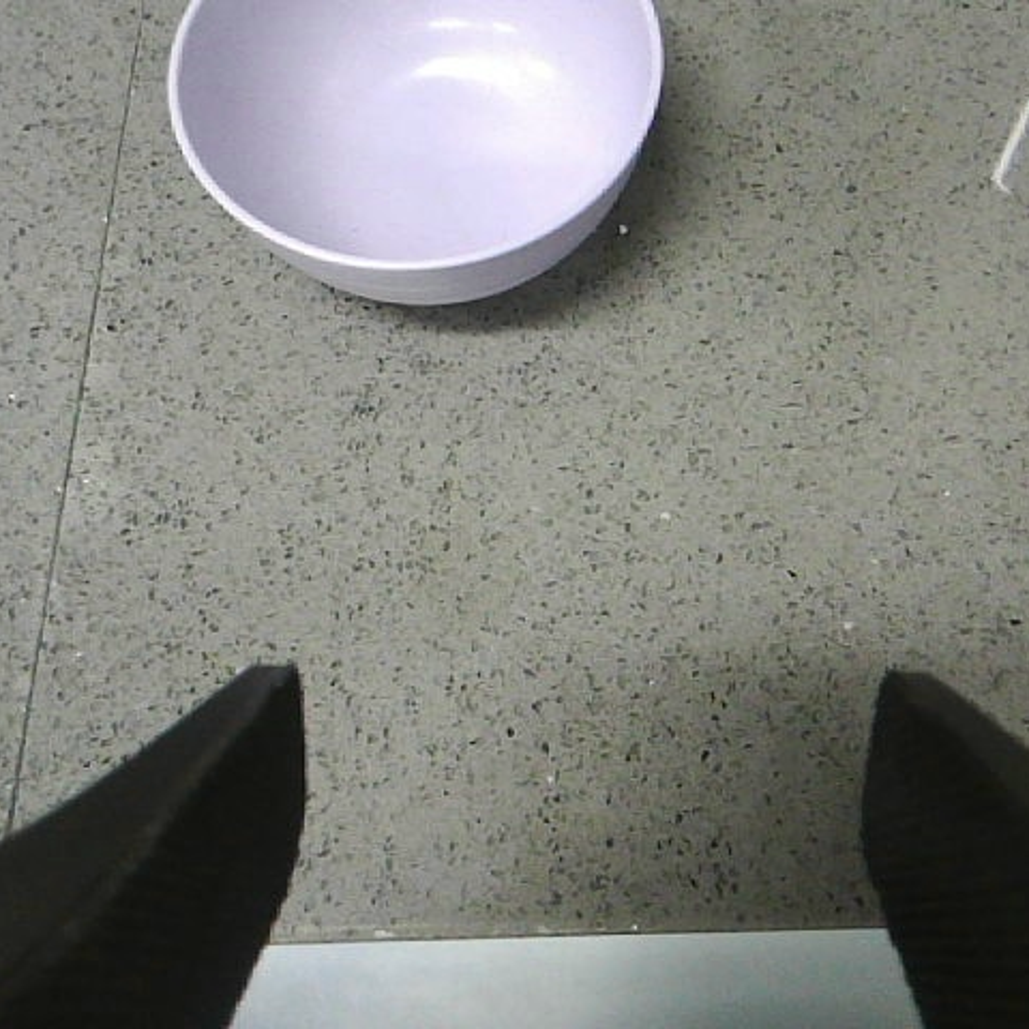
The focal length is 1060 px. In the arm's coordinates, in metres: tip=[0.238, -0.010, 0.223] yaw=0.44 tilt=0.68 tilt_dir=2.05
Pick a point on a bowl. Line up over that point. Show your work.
Bowl: at (421, 151)
Spot straight below the gripper: (598, 789)
Gap right in the picture ≈ -0.057 m
Gap up in the picture ≈ 0.195 m
Picture right, in the arm's axes = (cos(yaw), sin(yaw)) = (cos(0.44), sin(0.44)) = (0.905, 0.426)
Picture up, in the arm's axes = (-sin(yaw), cos(yaw)) = (-0.426, 0.905)
Move = gap right * picture right + gap up * picture up = -0.057 * (0.905, 0.426) + 0.195 * (-0.426, 0.905) = (-0.135, 0.152) m
Goal = tip + move = (0.238, -0.010) + (-0.135, 0.152) = (0.103, 0.142) m
Distance to move = sqrt((-0.135)^2 + 0.152^2) = 0.203 m
Lined up before the move (within 0.02 m)? 0.203 >= 0.02, so no
